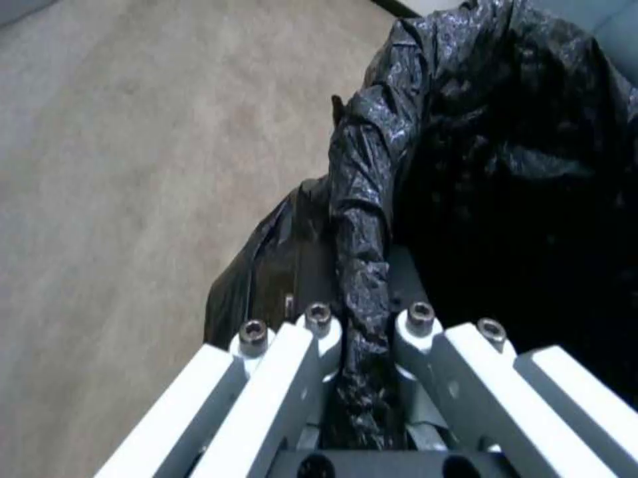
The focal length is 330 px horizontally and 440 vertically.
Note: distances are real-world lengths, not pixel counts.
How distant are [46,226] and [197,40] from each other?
0.50 m

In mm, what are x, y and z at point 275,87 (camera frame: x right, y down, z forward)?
(-115, -290, 840)

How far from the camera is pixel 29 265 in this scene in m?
0.42

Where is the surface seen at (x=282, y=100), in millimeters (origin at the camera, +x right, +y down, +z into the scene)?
(-95, -261, 827)

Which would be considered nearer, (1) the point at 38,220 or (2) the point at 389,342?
(2) the point at 389,342

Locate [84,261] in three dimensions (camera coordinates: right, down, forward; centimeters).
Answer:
(-33.0, 2.5, 44.9)

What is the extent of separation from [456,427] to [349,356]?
0.096 ft

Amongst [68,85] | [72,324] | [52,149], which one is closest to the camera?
[72,324]

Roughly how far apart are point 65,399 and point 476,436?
46.0 centimetres

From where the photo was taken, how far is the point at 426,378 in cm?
8.4

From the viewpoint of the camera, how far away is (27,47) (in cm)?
57.3

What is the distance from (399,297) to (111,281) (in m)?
0.48

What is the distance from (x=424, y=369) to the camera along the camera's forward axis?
8.4 cm

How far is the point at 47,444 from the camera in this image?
34.9 centimetres

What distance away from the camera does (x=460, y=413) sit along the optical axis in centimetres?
7.3

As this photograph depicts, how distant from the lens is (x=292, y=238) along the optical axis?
13.0cm

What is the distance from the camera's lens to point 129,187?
53.2 cm

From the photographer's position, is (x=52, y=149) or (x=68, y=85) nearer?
(x=52, y=149)

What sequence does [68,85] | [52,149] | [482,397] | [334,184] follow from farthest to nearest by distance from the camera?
1. [68,85]
2. [52,149]
3. [334,184]
4. [482,397]

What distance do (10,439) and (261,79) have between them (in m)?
0.70

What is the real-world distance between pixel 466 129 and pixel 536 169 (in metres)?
0.05

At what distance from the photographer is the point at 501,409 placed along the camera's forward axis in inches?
2.38

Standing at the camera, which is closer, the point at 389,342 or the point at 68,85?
the point at 389,342
